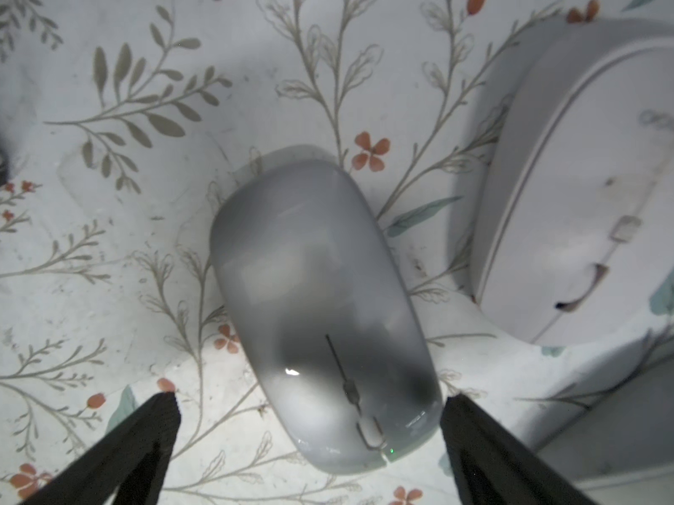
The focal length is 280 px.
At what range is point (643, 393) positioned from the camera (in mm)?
124

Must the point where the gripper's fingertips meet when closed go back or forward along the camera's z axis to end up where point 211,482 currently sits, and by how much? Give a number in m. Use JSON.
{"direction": "forward", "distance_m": 0.025}

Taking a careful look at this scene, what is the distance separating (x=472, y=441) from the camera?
0.085 meters

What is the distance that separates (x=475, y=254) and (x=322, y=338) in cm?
6.1

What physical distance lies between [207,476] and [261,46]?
0.162 metres

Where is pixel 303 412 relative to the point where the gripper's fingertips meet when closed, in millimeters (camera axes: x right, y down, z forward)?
(-4, 2, 1)

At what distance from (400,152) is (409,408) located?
3.29 inches

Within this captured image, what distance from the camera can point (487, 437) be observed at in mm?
78

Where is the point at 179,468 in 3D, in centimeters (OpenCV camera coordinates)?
(-6.9, 8.7, 11.8)

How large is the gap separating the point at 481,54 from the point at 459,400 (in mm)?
108

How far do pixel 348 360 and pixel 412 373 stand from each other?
2.2 centimetres

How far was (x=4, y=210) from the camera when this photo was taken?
94 mm

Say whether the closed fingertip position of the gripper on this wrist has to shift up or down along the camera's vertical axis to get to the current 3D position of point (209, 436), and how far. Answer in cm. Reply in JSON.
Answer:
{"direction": "down", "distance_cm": 2.4}

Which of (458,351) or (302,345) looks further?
(458,351)

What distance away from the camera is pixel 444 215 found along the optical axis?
0.358ft

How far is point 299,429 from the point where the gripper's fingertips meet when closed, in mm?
10

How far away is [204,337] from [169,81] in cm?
8.8

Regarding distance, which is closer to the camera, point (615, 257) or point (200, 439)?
point (615, 257)

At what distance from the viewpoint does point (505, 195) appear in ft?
0.311

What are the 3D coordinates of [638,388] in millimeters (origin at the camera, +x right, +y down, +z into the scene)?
(121, 51, 126)

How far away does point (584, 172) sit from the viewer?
0.087 meters

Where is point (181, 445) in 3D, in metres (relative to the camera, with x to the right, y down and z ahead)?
(-0.066, 0.077, 0.117)

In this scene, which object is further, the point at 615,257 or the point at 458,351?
the point at 458,351

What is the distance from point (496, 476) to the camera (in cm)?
7.5

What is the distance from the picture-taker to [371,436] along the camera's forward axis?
0.332 ft
